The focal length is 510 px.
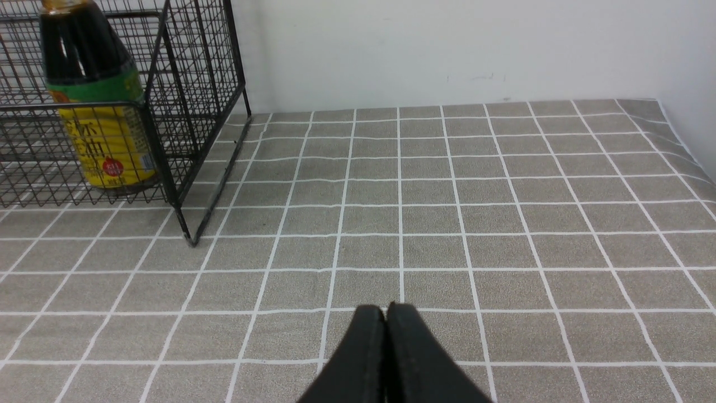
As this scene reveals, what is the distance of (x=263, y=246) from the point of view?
39.0cm

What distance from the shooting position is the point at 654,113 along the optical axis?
0.544 metres

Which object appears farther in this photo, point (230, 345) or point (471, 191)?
point (471, 191)

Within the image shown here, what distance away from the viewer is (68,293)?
35.7 cm

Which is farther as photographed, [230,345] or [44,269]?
[44,269]

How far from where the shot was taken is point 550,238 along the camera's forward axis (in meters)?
0.388

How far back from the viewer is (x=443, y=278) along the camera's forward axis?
356 millimetres

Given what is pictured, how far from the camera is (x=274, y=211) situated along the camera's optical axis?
0.426 meters

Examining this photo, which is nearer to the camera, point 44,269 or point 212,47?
point 44,269

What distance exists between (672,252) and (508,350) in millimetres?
162

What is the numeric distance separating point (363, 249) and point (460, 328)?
0.324 feet

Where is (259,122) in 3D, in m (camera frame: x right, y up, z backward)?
(-0.110, 0.093, -0.566)

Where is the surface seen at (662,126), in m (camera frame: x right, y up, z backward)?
(0.312, 0.082, -0.522)

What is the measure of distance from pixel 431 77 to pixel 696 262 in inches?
12.37

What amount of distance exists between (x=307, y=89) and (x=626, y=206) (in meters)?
0.344

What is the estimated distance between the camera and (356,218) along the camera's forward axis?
415mm

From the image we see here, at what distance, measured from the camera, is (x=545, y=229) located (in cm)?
39.7

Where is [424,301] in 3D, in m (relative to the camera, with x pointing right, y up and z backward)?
(0.045, -0.064, -0.339)

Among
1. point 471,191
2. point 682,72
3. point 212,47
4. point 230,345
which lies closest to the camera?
point 230,345

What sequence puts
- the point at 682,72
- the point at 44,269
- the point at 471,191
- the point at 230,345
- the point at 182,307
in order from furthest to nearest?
the point at 682,72
the point at 471,191
the point at 44,269
the point at 182,307
the point at 230,345

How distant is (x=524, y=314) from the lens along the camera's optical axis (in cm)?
32.8

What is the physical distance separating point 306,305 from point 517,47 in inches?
14.61

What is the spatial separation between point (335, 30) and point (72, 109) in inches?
10.91
